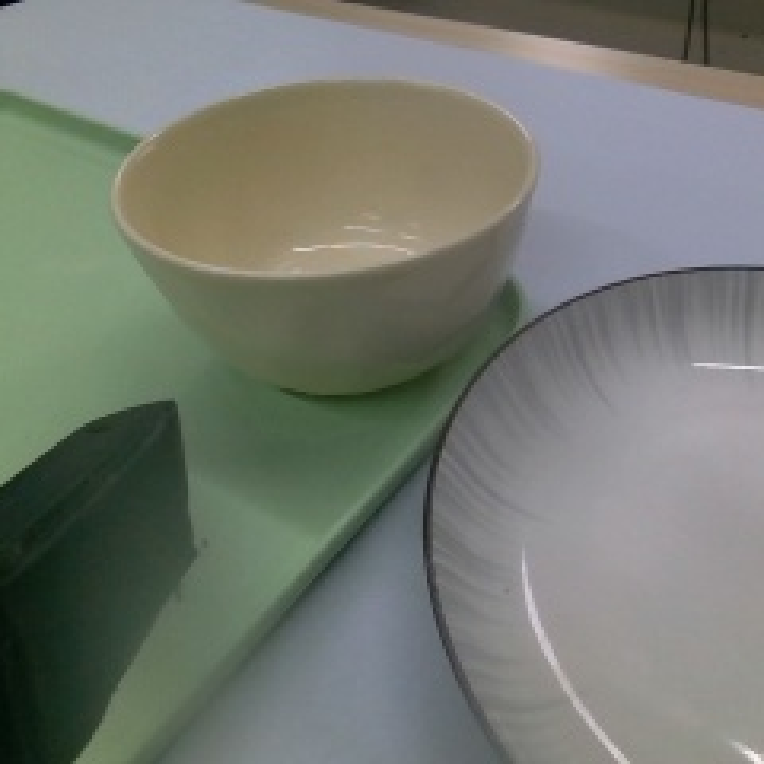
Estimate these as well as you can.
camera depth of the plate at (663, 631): 16.2 cm.
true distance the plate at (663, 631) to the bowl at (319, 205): 18.6 cm.
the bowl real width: 10.2 cm.
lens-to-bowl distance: 25.8 cm.
